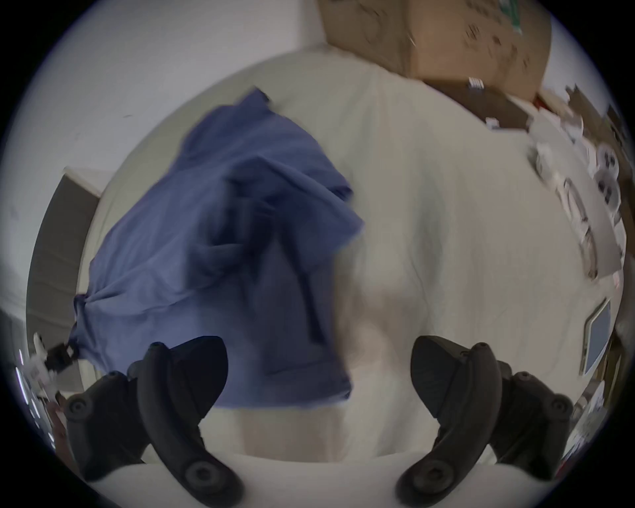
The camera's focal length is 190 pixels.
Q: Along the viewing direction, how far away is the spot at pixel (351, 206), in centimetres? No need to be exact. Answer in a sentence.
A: The spot at pixel (351, 206) sits 14 centimetres from the camera.
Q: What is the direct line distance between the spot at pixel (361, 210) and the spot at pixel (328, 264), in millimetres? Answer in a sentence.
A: The 3D distance between the spot at pixel (361, 210) and the spot at pixel (328, 264) comes to 48 millimetres.
